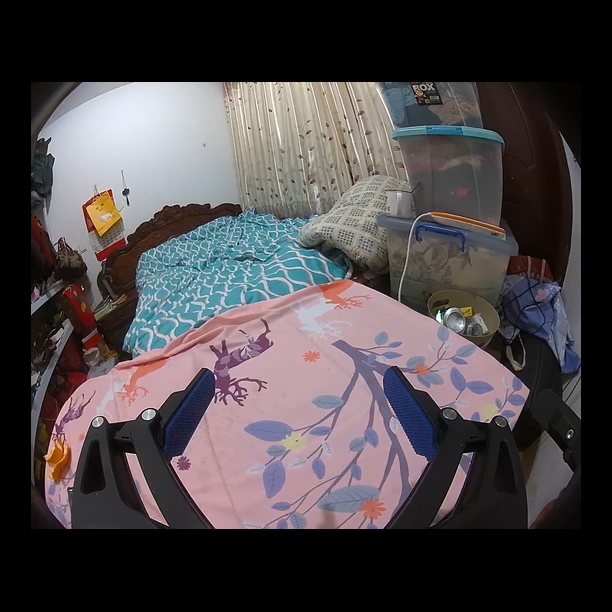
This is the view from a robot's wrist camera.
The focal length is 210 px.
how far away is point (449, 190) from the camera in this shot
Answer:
42.2 cm.
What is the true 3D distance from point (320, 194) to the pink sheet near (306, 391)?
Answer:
159.7 cm.
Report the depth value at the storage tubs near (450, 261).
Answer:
48.0 cm.
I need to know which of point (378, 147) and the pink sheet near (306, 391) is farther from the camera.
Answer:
Point (378, 147).
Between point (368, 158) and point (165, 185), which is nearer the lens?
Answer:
Point (368, 158).
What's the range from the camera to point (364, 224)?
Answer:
70.1 cm.
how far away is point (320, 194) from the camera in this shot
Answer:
149.8 cm.
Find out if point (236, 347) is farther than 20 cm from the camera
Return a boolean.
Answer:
True
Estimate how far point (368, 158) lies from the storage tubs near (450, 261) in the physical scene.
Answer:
99.8 cm.
